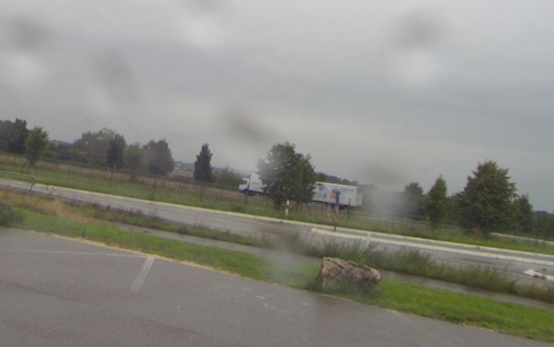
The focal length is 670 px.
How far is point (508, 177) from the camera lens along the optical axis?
53017 mm

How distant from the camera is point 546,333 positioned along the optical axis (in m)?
9.45

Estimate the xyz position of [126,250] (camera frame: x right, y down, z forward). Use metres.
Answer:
(-2.51, 1.24, 10.97)

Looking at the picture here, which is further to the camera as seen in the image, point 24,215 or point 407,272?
point 407,272

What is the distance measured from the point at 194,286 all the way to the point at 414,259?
16.1m

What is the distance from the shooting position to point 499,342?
328 inches

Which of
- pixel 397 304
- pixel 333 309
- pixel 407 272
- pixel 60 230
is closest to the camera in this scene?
pixel 333 309

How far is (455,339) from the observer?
8.08m

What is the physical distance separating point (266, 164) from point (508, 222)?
60.4 feet

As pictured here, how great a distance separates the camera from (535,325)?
9772 mm

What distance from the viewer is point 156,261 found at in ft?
33.6

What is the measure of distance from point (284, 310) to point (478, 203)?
46.3 m

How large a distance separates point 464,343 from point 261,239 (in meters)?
17.4

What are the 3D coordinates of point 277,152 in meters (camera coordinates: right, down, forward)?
(-0.17, -1.32, 45.91)

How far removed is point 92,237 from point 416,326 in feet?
19.2

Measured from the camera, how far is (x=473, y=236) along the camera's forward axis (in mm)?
47168

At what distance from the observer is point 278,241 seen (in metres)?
24.5

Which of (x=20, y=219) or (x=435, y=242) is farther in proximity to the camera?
(x=435, y=242)

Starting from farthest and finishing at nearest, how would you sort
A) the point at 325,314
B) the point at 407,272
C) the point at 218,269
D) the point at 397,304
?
1. the point at 407,272
2. the point at 218,269
3. the point at 397,304
4. the point at 325,314

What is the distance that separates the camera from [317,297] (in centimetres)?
954

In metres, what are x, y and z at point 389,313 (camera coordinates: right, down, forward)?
(1.38, 1.72, 9.06)

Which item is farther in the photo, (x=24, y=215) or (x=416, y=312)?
(x=24, y=215)

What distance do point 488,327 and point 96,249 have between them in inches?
223
